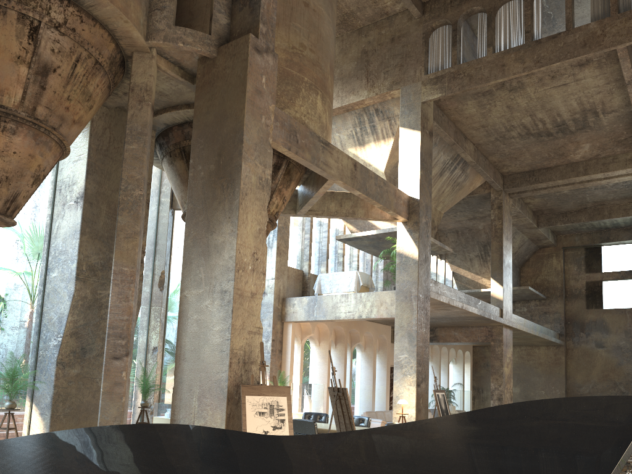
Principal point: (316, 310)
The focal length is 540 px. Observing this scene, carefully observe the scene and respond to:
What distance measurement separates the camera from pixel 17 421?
35327 mm

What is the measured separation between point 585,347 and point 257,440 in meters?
28.5

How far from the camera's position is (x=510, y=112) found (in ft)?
50.1

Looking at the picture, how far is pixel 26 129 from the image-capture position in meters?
7.22

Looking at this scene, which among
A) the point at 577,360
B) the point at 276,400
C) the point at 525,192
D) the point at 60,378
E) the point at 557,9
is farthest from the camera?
the point at 577,360

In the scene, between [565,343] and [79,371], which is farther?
[565,343]

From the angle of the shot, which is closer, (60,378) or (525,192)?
(60,378)

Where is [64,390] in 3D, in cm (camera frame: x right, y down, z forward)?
(-429, 137, 926)

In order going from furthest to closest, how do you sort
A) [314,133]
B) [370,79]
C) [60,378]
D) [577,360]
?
1. [577,360]
2. [370,79]
3. [314,133]
4. [60,378]

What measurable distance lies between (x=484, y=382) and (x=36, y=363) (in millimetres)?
23544

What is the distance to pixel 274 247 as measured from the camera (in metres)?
16.1

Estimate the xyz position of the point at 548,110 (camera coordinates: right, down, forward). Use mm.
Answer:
(6477, -5565, 15078)

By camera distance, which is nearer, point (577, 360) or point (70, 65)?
point (70, 65)

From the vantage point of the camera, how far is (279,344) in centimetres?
1599

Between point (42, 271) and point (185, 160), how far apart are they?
27826mm

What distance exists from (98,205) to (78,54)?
281 centimetres

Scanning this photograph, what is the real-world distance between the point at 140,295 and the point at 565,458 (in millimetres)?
10237

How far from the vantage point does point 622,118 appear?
1537cm

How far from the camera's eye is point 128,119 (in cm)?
789

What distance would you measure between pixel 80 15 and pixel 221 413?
5.54 metres

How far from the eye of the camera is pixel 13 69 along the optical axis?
270 inches

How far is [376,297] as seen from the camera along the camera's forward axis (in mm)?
14322

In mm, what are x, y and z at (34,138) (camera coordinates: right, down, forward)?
(-3814, -2325, 7342)
